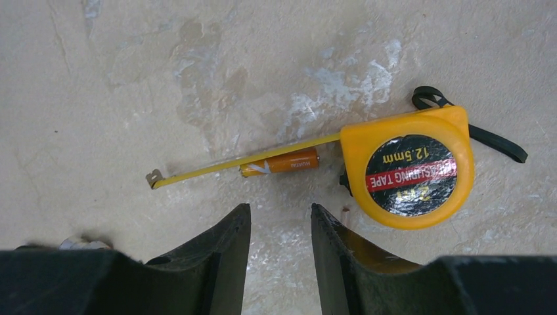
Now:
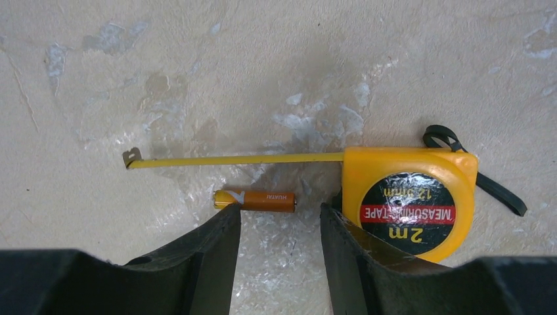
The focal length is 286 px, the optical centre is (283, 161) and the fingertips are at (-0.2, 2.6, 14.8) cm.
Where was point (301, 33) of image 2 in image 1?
out of view
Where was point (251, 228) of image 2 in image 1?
[271, 180]
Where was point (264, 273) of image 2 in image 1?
[280, 225]
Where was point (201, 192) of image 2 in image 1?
[225, 142]
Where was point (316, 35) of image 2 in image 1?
out of view
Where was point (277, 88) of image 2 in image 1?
[310, 41]
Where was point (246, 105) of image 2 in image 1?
[278, 57]
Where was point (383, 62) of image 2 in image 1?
[418, 19]
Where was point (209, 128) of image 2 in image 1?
[240, 77]
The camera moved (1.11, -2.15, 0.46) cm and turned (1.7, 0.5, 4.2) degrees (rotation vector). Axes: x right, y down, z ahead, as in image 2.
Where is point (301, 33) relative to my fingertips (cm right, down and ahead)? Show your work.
Match in image 1: out of view, so can't triangulate
Depth by eye ~ 13.5 cm
Right of the camera = (x - centre x) * depth / focal length = (301 - 283) * 13.5 / 286 = 0.8 cm
Down from the camera = (y - centre y) * depth / focal length = (33 - 161) * 13.5 / 286 = -6.0 cm
Offset = (right, down, depth) - fingertips = (0.8, -6.0, 13.5) - (-0.2, 2.6, 14.8) = (1.0, -8.6, -1.3) cm
Would closing now pinch that exact spot? no
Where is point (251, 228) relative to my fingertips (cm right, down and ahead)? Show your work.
Match in image 1: (271, 180)
Lens distortion: small
Without the rotation = (271, 180) rotated by (-1.7, -0.5, -4.2) degrees = (270, 189)
Disparity in y = 189 - 228 = -39 px
Pixels from centre = 189 - 161 = 28 px
Depth = (focal length * move down - pixels from centre * move ahead) / disparity = (286 * (-2.15) - 28 * 0.46) / (-39) = (-614.9 - 12.88) / (-39) = -627.78 / (-39) = 16.1 cm
Right of the camera = (x - centre x) * depth / focal length = (251 - 283) * 16.1 / 286 = -1.8 cm
Down from the camera = (y - centre y) * depth / focal length = (228 - 161) * 16.1 / 286 = 3.8 cm
Offset = (right, down, depth) - fingertips = (-1.8, 3.8, 16.1) - (-0.2, 2.6, 14.8) = (-1.6, 1.2, 1.3) cm
Would closing now pinch that exact spot? maybe
